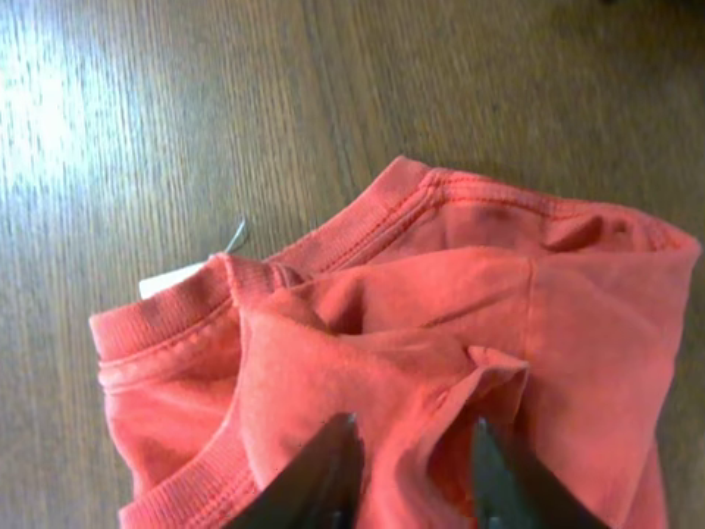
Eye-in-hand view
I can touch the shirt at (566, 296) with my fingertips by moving 4.1 centimeters to the right, 1.0 centimeters up and 4.1 centimeters forward.
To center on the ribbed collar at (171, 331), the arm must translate left.
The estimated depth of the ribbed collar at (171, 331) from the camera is 14.3 centimeters.
